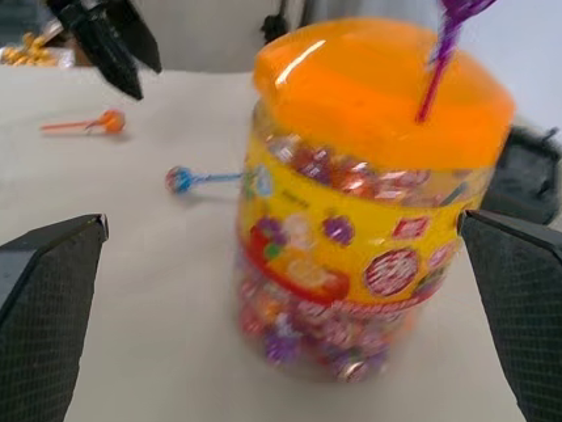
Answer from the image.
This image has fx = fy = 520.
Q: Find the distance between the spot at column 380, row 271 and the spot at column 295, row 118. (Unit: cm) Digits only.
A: 10.1
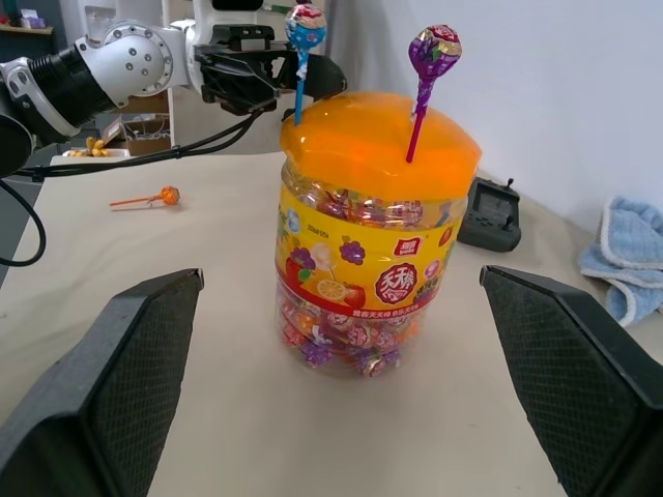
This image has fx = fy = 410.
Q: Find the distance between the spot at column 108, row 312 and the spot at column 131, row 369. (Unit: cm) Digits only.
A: 1.3
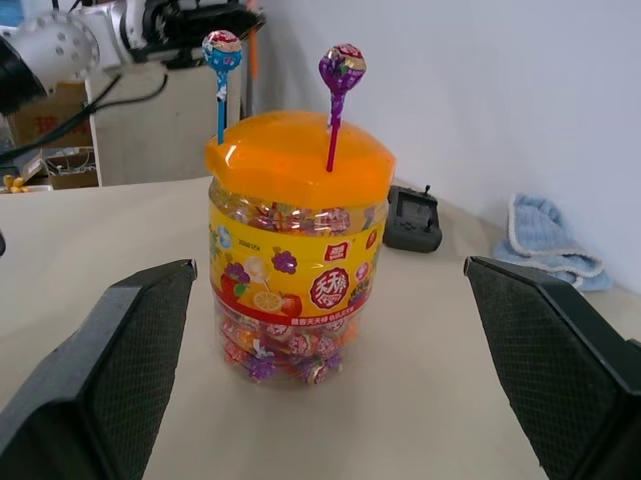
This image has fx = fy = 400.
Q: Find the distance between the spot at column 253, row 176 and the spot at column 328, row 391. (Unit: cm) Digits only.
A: 20.7
